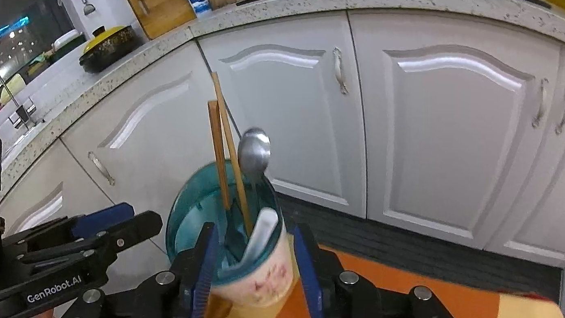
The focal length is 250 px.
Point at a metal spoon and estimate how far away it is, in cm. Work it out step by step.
Pixel: (255, 143)
Edges: (254, 127), (254, 196)
Apparent size = 196 − 127 = 69 px
True size ≈ 6.9 cm
Depth = focal length × true size ÷ apparent size = 250 × 6.9 ÷ 69 = 25.0 cm
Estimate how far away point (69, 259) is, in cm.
9.7
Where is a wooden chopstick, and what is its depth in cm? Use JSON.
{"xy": [214, 111], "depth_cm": 23.1}
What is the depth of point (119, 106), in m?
0.539
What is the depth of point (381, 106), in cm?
47.9
